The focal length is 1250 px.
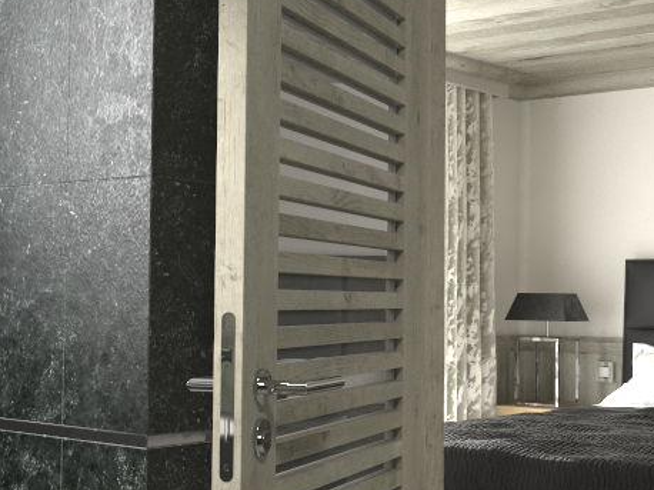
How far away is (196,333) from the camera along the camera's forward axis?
275cm

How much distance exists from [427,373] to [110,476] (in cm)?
78

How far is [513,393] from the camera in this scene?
8149mm

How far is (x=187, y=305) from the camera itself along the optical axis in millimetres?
2736

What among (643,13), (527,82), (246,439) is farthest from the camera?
(527,82)

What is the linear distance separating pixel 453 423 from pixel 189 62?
11.2 ft

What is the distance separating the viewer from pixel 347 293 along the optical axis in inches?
96.7

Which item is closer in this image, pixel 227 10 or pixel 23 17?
pixel 227 10

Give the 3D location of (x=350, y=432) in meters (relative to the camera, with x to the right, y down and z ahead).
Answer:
(0.05, 0.37, 2.47)

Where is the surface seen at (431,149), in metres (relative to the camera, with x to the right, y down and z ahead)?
(0.26, -0.23, 3.06)

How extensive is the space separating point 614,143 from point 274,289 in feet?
19.8

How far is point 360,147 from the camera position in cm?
254

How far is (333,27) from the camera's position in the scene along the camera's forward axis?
7.84 feet

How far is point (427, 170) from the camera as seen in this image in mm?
2989

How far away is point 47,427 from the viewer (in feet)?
9.39

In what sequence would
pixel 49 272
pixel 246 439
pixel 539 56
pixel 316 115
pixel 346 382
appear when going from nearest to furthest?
pixel 246 439
pixel 316 115
pixel 346 382
pixel 49 272
pixel 539 56

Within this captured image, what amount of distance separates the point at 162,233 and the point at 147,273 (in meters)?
0.09

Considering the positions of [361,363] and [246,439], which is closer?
[246,439]

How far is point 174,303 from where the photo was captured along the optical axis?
2.71 m

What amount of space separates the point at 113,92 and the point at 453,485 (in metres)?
2.75

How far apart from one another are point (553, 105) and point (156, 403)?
19.3ft

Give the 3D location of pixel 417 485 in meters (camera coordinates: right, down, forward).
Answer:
(0.21, 0.56, 2.90)

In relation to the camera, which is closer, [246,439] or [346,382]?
[246,439]
